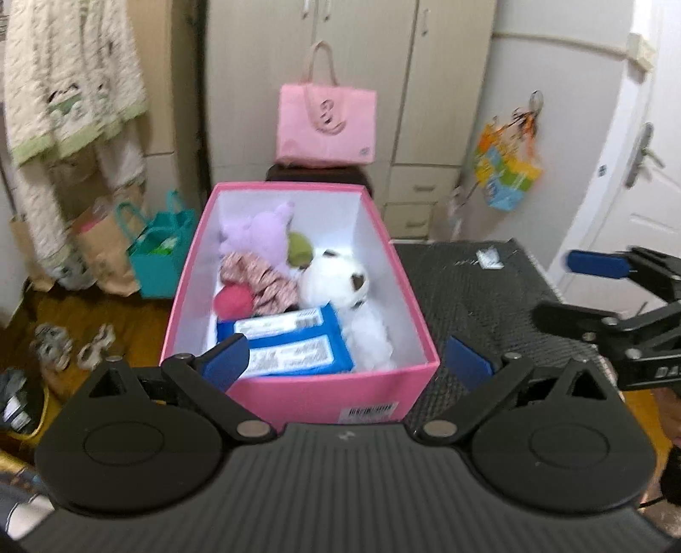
At what distance from the camera does the spot at pixel (203, 242) appear?

about 12.8 in

In this photo, does the spot at pixel (238, 96) lie less than 60 in from the point the shot was taken from?

yes

Give me the depth of the white plush located at (340, 281).

about 13.4 in

Which is at a greater distance from the camera, the pink ball located at (232, 302) or the dark textured table located at (467, 298)?

the dark textured table

At what distance from the camera does the striped cloth located at (264, 277) appear?

about 13.0 in

Pick the farther one: the purple plush located at (264, 238) or the spot at pixel (499, 113).

the spot at pixel (499, 113)

If you measured from the camera, how much farther would the green ball located at (300, 251) be than the spot at pixel (491, 405)?

about 14.2 in

From the camera's point of view, is the spot at pixel (473, 215) more than 100 in away?

no

